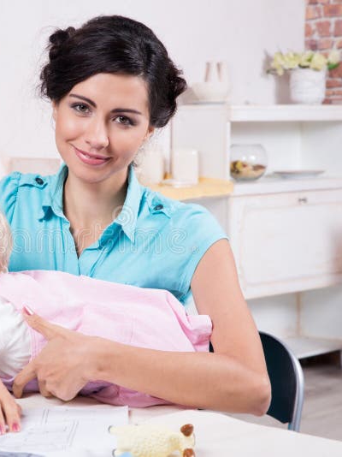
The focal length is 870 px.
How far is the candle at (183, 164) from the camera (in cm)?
435.2
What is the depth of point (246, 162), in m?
4.559
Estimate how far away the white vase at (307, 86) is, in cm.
494.5
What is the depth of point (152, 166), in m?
4.309
